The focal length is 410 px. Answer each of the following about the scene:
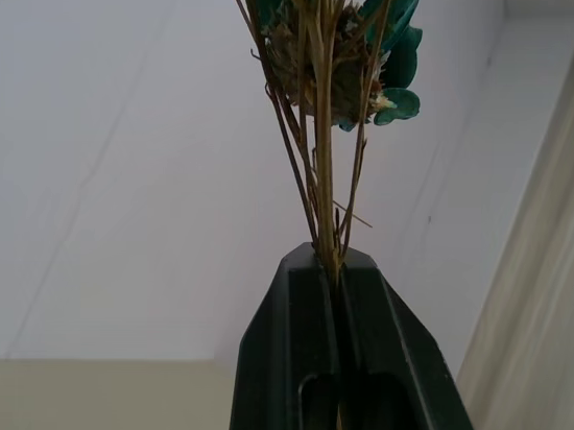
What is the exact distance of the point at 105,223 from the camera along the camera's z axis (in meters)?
0.56

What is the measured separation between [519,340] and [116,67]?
1331mm

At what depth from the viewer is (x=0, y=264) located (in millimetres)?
463

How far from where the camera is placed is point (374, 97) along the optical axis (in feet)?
0.34

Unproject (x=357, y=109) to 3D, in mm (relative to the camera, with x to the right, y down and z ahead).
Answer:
(17, -25, 98)

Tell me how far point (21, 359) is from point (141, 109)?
1.191 ft

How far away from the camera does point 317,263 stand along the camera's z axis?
0.255 ft

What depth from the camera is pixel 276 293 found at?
0.237ft

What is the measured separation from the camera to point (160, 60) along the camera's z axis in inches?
21.82

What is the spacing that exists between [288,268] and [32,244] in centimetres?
51.5

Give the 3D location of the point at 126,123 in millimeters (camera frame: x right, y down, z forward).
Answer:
(-212, -121, 544)

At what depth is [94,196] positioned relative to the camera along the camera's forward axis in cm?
53.8

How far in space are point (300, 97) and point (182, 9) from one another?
1.799 feet

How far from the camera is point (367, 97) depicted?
0.10 m

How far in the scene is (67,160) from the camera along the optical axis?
1.632 ft

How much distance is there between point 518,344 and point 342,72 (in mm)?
1437

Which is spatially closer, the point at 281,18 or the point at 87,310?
the point at 281,18

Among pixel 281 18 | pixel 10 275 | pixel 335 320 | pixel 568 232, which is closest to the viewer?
pixel 335 320

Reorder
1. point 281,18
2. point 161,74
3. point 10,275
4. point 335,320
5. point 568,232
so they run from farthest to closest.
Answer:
point 568,232 > point 161,74 > point 10,275 > point 281,18 > point 335,320

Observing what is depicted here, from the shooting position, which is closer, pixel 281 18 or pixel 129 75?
pixel 281 18

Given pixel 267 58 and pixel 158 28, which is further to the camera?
pixel 158 28

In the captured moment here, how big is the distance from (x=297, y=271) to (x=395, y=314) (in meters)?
0.02

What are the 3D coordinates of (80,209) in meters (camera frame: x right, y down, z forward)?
(-0.266, -0.007, 0.527)
